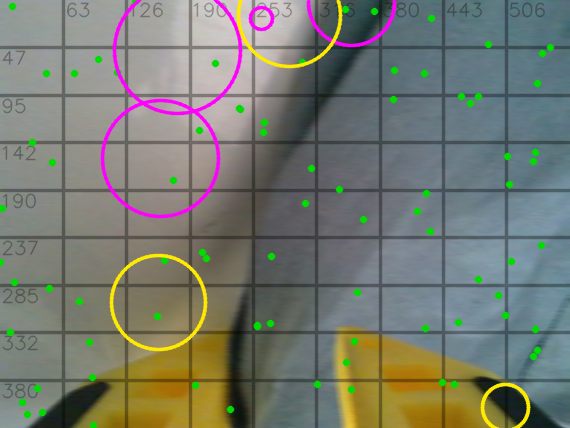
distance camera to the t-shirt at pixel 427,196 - 9.3 cm.
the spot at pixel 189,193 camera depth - 7.1 cm.
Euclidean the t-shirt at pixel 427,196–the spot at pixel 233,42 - 6.2 cm.
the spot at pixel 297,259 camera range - 8.4 cm.
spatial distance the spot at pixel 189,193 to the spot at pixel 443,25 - 6.6 cm.
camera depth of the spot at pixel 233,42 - 6.3 cm.
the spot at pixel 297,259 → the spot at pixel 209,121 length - 3.8 cm.
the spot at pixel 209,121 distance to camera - 6.7 cm.
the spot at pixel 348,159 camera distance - 7.9 cm.
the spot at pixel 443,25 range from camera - 7.7 cm.
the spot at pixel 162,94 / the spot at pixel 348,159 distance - 4.1 cm.
